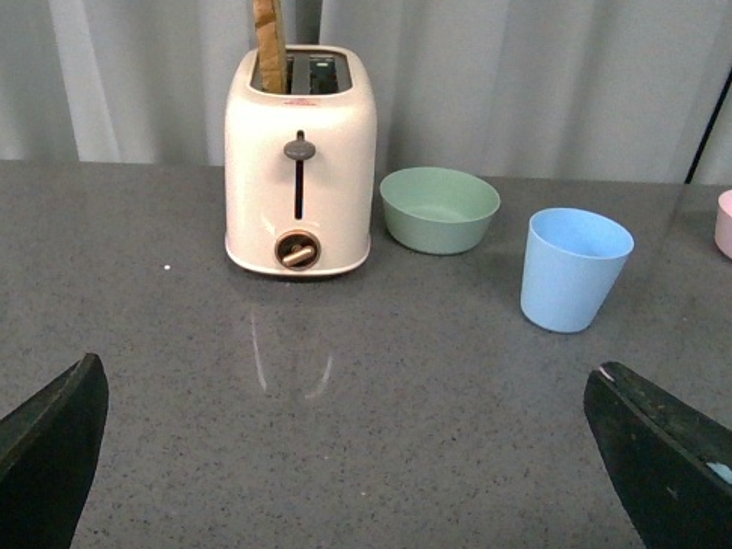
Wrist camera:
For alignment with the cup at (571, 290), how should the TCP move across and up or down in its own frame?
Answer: 21.5 centimetres right / 19.2 centimetres down
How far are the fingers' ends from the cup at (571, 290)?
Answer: approx. 42.8 centimetres
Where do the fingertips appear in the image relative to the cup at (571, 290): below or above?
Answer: below
